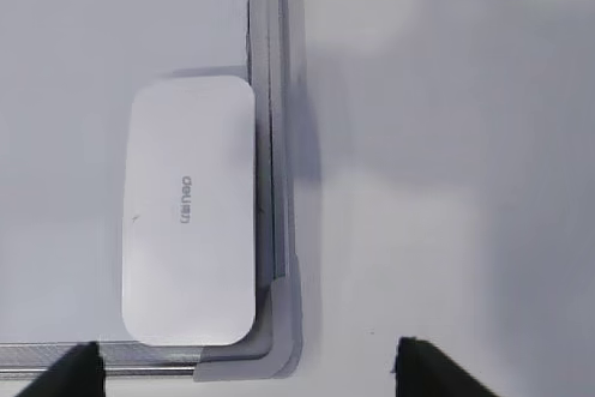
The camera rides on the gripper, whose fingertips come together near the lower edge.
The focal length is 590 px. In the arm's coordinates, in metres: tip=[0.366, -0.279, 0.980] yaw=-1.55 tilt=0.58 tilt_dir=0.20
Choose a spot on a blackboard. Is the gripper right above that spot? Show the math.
Blackboard: at (280, 206)
Where the gripper would land: (280, 357)
Offset right in the image ≈ 0.001 m
Offset up in the image ≈ 0.075 m
Image right, in the arm's axes = (cos(yaw), sin(yaw)) = (cos(-1.55), sin(-1.55)) = (0.021, -1.000)
Image up, in the arm's axes = (-sin(yaw), cos(yaw)) = (1.000, 0.021)
Move = offset right * image right + offset up * image up = 0.001 * (0.021, -1.000) + 0.075 * (1.000, 0.021) = (0.075, 0.001) m
New position = tip + move = (0.366, -0.279) + (0.075, 0.001) = (0.441, -0.278) m
Length of the move = sqrt(0.075^2 + 0.001^2) = 0.075 m
Lined up (within 0.02 m)? 0.075 >= 0.02, so no
